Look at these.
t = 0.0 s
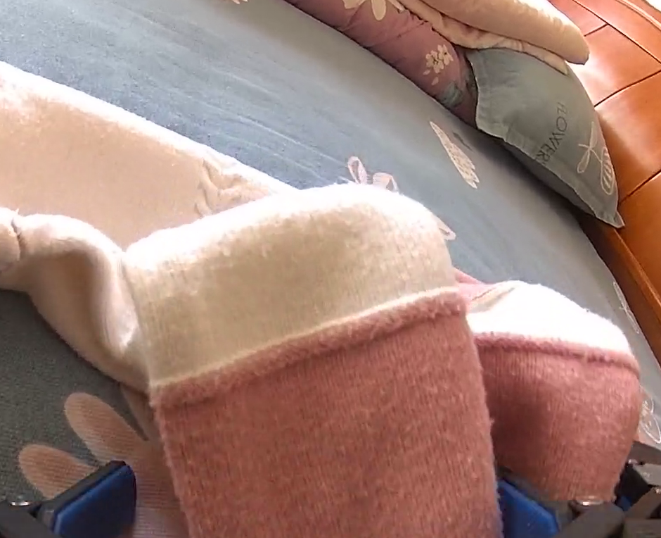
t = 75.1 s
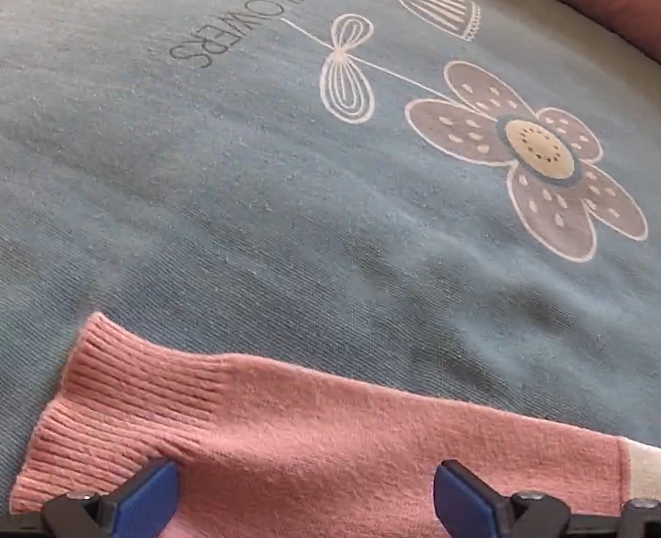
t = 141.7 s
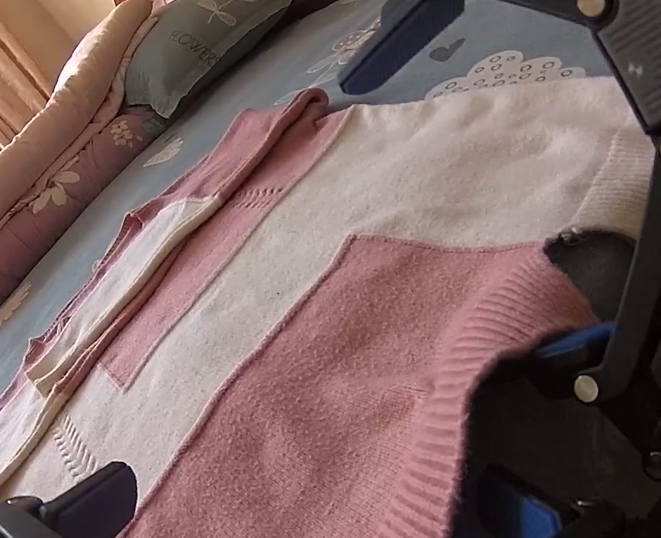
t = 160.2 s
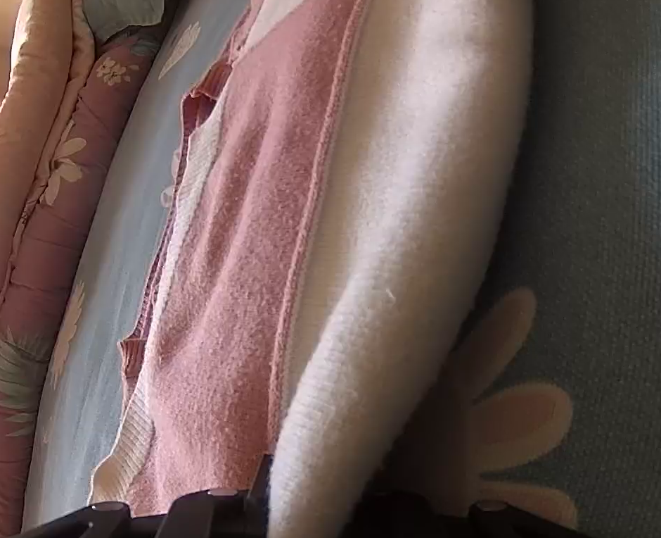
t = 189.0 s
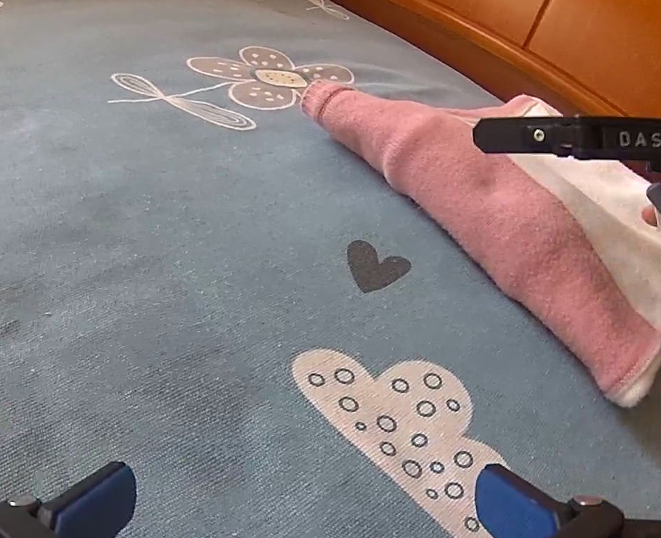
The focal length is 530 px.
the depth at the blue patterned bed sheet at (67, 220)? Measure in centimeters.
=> 23.4
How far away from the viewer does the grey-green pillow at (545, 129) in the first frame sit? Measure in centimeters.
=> 81.8
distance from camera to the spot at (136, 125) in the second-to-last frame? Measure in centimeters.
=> 65.2
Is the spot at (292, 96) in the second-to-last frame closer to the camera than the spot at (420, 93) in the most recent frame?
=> yes
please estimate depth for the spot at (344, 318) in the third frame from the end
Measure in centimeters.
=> 23.8
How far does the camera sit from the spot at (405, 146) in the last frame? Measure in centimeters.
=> 30.9
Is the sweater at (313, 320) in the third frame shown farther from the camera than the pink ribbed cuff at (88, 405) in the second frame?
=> yes
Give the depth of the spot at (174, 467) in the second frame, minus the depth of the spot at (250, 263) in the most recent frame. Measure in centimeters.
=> -11.7
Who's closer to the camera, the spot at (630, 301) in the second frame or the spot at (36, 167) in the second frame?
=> spot at (36, 167) in the second frame
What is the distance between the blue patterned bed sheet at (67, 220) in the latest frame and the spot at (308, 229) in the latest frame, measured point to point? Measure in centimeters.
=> 12.6
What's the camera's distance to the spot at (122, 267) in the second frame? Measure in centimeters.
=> 19.1
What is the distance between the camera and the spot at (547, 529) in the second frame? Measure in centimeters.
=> 8.1
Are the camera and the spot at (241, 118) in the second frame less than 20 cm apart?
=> no
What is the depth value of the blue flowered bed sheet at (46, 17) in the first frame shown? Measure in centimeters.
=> 26.7
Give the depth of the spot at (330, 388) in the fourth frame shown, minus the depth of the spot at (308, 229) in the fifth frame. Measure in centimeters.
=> -18.2
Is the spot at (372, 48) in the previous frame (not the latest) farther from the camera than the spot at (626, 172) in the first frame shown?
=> no
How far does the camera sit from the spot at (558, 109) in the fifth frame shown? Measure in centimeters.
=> 57.8
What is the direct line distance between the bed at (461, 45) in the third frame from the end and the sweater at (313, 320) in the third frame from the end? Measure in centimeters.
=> 31.7
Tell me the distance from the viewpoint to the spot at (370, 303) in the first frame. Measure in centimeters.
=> 12.2
